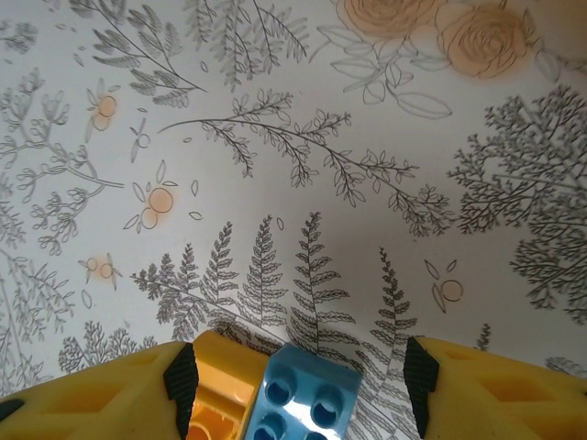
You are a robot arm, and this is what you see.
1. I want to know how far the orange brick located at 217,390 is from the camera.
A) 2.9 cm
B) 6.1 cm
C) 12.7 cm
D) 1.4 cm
C
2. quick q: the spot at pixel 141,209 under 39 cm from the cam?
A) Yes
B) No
A
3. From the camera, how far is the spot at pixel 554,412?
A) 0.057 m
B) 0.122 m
A
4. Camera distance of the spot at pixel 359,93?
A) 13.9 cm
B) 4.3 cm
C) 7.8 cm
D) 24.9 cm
A
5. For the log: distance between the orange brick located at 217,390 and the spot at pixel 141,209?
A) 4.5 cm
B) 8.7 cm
B
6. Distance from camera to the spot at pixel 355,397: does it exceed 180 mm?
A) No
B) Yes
A
